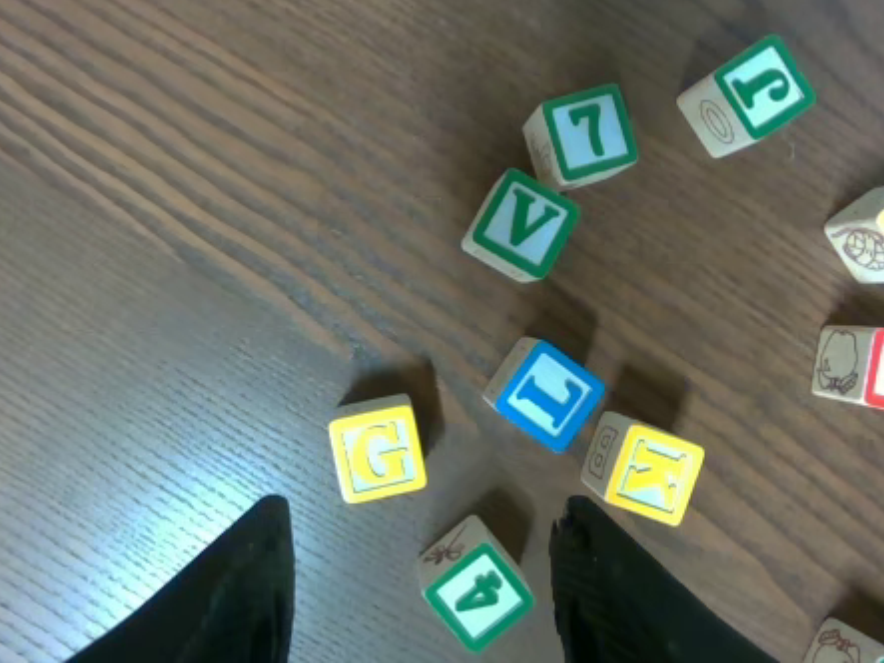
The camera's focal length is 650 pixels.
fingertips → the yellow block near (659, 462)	16 centimetres
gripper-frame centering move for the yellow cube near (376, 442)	1 centimetre to the left; 7 centimetres down
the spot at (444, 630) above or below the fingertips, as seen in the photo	below
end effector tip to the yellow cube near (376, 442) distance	13 centimetres
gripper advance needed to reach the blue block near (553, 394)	12 centimetres
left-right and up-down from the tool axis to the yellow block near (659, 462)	9 centimetres to the right; 8 centimetres down
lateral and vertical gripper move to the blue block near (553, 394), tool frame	5 centimetres to the right; 6 centimetres down
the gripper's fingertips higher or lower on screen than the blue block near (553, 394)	lower
